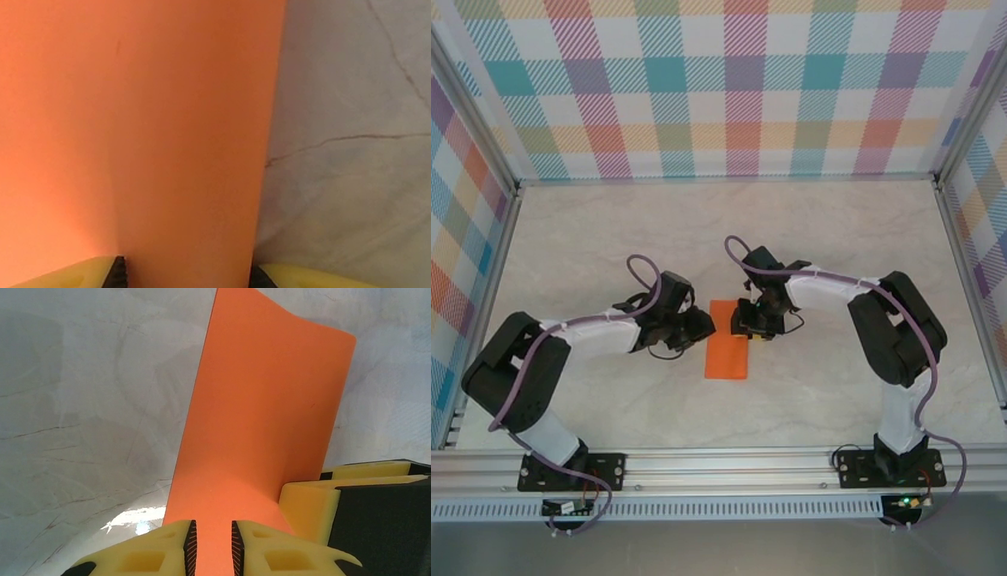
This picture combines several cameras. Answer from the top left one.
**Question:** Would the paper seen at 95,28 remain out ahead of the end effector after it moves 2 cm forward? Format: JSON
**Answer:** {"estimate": false}

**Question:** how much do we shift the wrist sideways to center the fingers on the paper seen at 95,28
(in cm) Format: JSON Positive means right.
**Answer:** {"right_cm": -1.7}

